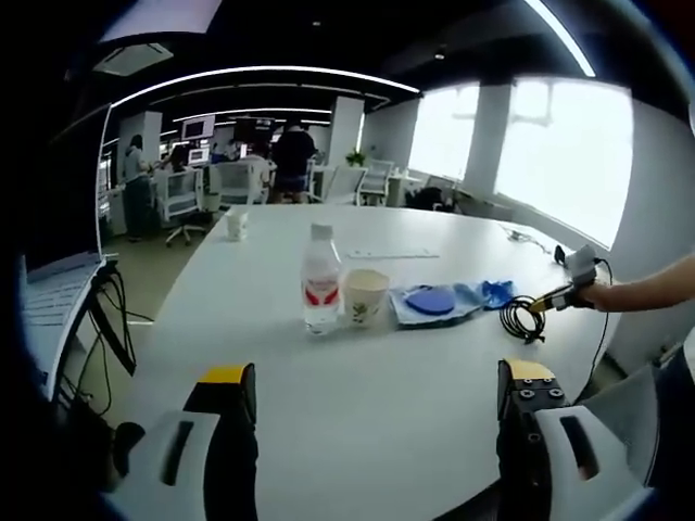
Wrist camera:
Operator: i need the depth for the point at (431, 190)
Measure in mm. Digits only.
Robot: 2782
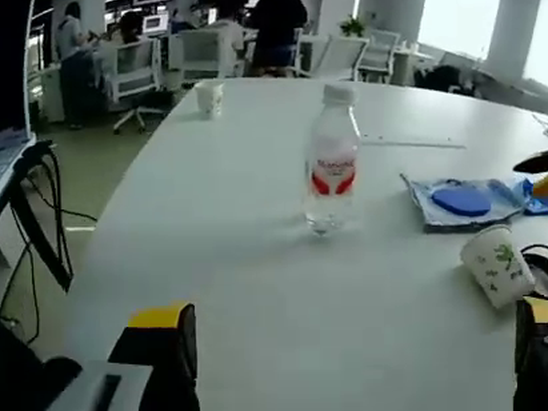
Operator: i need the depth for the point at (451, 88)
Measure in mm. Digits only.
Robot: 2162
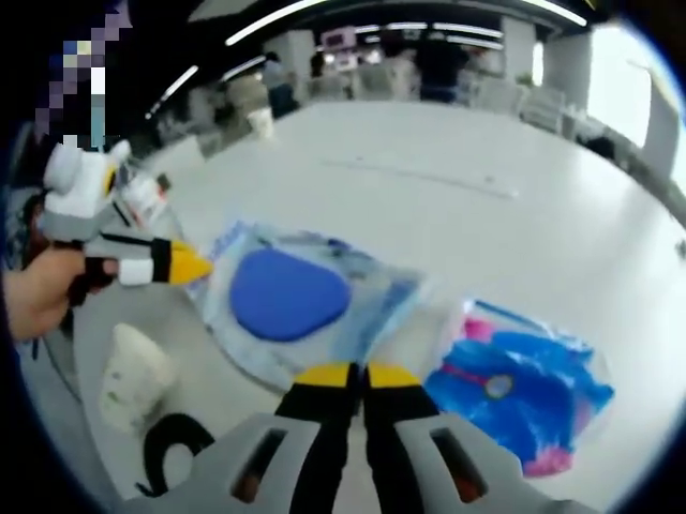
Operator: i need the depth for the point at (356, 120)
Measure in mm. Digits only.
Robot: 518
